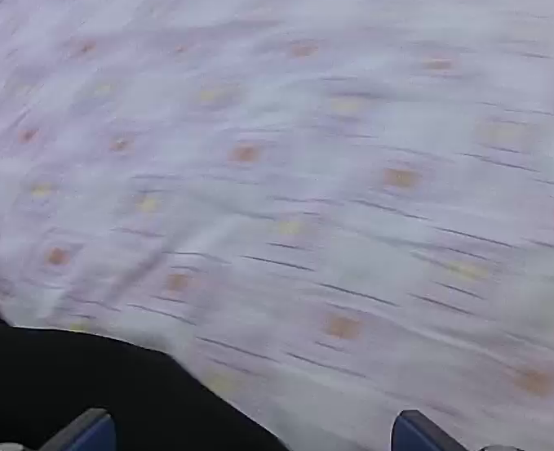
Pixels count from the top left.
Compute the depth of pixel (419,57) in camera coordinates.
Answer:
Pixel (419,57) sits about 28.3 centimeters away.
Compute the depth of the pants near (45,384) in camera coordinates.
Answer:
The pants near (45,384) sits about 21.8 centimeters away.
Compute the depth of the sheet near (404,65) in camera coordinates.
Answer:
The sheet near (404,65) sits about 28.3 centimeters away.
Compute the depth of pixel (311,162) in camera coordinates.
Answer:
Pixel (311,162) sits about 26.4 centimeters away.
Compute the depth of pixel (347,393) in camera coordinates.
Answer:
Pixel (347,393) sits about 20.0 centimeters away.
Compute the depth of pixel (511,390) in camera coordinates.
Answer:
Pixel (511,390) sits about 18.6 centimeters away.
